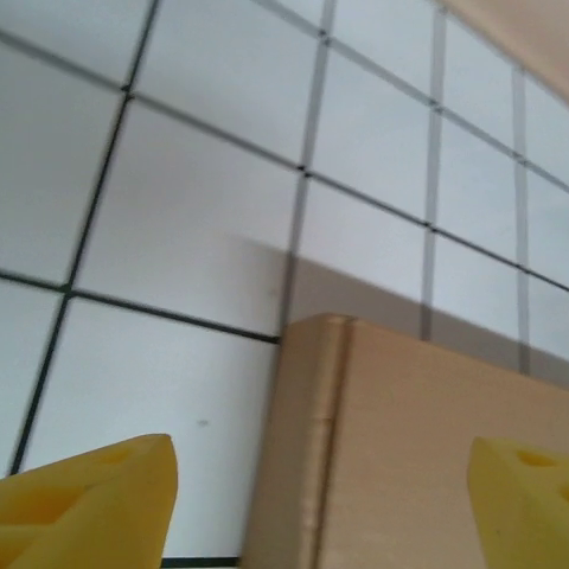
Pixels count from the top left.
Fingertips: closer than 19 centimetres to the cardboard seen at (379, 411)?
Yes
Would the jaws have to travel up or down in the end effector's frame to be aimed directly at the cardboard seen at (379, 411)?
Down
